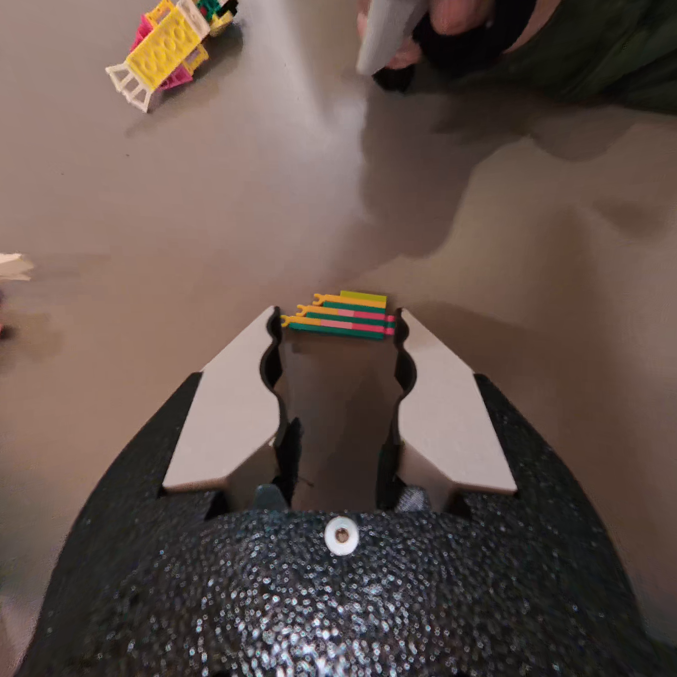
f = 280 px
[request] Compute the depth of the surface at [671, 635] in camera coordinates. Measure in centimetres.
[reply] About 12.9 cm
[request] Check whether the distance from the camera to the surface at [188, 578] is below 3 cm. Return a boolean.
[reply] False
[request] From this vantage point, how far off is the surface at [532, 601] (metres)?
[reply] About 0.043 m
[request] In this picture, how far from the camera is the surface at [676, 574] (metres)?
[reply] About 0.133 m
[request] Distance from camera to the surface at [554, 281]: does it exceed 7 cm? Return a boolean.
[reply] True
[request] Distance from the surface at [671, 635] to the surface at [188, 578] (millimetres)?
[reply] About 217 mm
